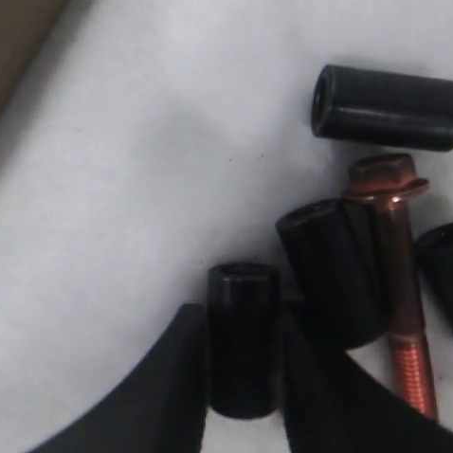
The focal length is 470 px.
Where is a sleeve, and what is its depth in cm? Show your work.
Position in the image: (243, 320)
Endpoints: (244, 262), (244, 419)
Apparent span = 419 - 262 = 157 px
True span ≈ 3.5 cm
Distance from the camera = focal length × true span / apparent span = 470 × 3.5 / 157 = 10.5 cm
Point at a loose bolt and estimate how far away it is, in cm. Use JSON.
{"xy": [399, 283], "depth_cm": 11.1}
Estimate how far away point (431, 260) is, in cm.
11.4
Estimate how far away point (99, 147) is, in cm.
11.9
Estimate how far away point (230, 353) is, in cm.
10.4
